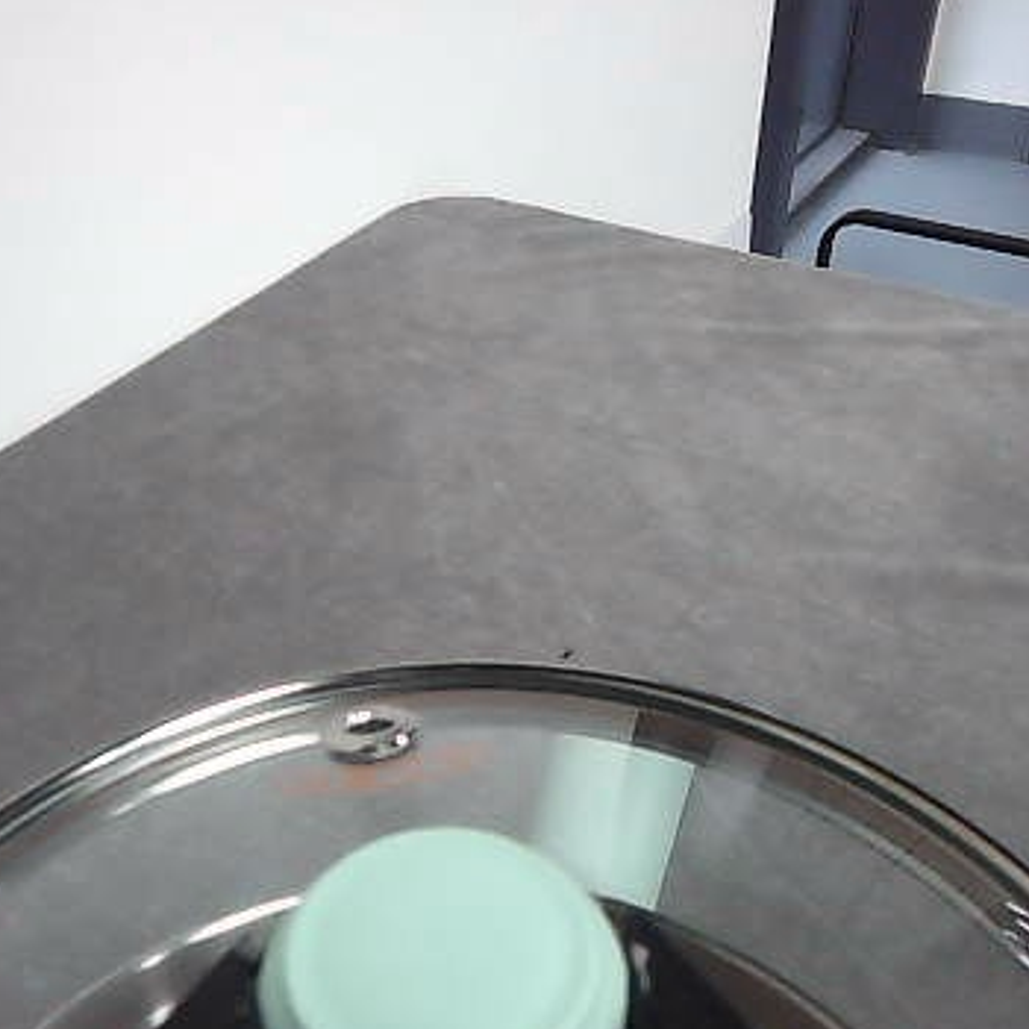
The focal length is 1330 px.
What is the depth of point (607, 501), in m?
0.573
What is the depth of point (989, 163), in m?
3.081
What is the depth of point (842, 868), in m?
0.178
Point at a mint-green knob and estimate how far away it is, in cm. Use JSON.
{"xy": [445, 971], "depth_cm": 10.7}
